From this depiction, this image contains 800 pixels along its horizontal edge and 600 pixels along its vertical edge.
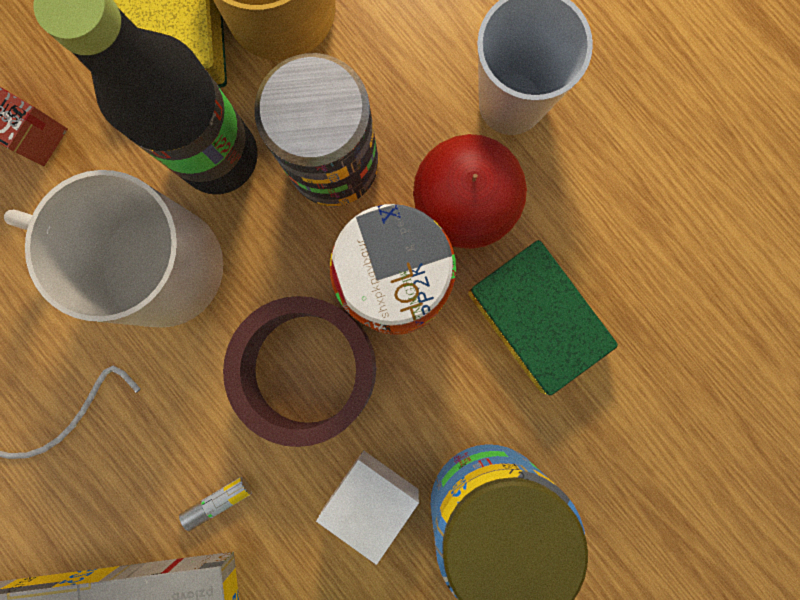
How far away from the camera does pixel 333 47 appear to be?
0.537 m

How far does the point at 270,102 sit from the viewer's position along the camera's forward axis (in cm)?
41.0

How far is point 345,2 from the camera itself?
1.770 feet

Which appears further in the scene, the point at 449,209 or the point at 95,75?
the point at 449,209

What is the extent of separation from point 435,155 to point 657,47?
200mm

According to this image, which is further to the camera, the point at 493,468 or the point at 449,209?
the point at 449,209

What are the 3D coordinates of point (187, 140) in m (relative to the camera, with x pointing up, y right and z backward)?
(0.091, -0.121, -0.411)

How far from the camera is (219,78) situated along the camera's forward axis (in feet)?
1.705

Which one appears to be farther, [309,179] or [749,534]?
[749,534]

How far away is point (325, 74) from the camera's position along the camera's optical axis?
41.0 cm

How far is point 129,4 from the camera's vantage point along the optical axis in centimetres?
50.0

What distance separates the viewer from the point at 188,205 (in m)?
0.530

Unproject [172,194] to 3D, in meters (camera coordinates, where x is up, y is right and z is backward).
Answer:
(0.077, -0.167, -0.531)

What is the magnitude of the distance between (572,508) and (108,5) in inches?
13.21

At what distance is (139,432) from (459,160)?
0.971 ft

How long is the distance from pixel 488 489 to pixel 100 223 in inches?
12.49

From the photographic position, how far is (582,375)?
51.7cm
